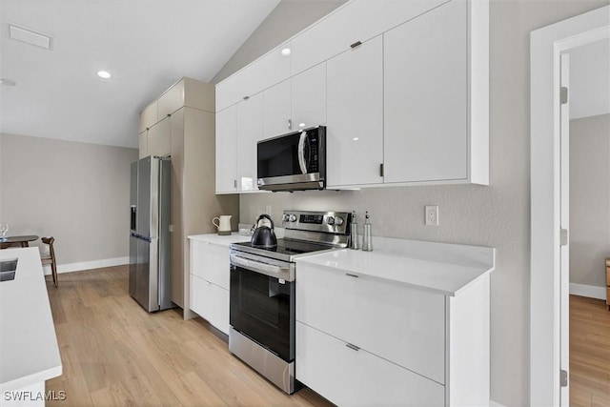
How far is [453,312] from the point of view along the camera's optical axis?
1.20m

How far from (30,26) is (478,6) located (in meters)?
3.75

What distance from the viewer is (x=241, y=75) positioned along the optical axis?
2.90m

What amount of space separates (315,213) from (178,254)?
1.75m

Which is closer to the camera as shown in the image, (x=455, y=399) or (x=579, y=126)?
(x=455, y=399)

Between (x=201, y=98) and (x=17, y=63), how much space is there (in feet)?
6.47

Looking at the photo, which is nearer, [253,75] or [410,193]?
[410,193]

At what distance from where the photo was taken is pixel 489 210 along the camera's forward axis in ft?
5.44

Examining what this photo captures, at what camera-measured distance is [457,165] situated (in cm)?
146

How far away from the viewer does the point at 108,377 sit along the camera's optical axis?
211 centimetres

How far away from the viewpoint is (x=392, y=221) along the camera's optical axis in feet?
6.76

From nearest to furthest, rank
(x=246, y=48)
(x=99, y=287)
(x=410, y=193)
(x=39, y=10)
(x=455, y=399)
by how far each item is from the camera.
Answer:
(x=455, y=399) → (x=410, y=193) → (x=39, y=10) → (x=246, y=48) → (x=99, y=287)

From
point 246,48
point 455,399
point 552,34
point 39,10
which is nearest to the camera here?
point 455,399

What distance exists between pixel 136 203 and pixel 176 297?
49.3 inches

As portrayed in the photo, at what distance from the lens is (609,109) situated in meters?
3.57

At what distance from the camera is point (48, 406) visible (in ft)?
5.89

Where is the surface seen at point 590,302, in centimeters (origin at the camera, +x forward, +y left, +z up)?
(349, -336, -117)

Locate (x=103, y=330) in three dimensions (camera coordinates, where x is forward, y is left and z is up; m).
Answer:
(2.87, 1.95, -1.23)

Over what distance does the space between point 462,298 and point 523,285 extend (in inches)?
20.9

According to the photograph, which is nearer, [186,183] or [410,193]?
[410,193]

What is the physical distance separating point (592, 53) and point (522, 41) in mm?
1467

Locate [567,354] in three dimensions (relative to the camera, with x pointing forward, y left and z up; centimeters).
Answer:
(154, -136, -78)

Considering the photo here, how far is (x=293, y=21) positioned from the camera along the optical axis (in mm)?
2922
